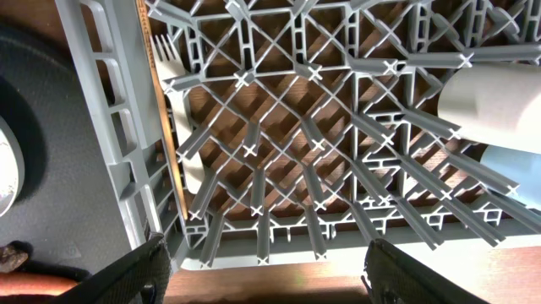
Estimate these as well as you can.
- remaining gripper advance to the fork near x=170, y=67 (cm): 18.8
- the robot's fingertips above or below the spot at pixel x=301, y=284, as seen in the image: above
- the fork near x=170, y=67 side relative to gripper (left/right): left
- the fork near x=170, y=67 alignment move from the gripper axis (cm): left 9.1 / up 3.7
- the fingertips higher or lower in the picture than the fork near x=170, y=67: lower
